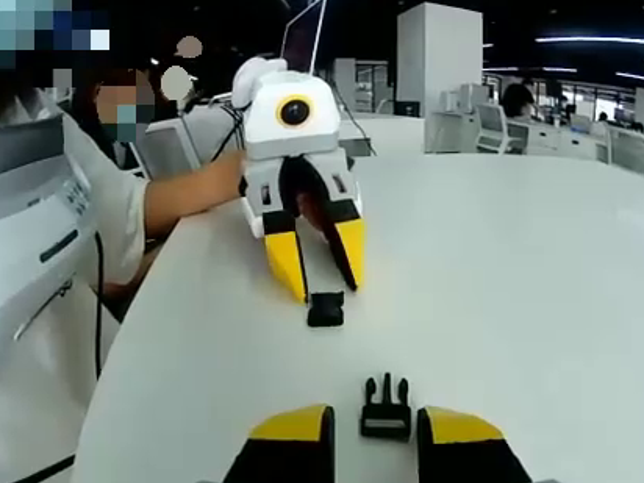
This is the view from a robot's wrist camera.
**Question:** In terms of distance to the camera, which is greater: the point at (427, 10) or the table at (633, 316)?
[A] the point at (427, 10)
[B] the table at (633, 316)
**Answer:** A

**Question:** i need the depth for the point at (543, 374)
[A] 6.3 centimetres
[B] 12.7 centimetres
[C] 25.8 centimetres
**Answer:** B

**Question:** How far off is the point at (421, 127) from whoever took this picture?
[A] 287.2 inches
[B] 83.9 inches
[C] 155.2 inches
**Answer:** B

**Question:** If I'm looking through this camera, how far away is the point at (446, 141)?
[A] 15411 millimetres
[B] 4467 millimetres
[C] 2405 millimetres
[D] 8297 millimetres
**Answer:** B

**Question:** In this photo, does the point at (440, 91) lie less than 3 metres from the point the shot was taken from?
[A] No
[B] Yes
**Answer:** A

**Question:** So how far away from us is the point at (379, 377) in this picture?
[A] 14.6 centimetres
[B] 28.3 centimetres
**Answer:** A

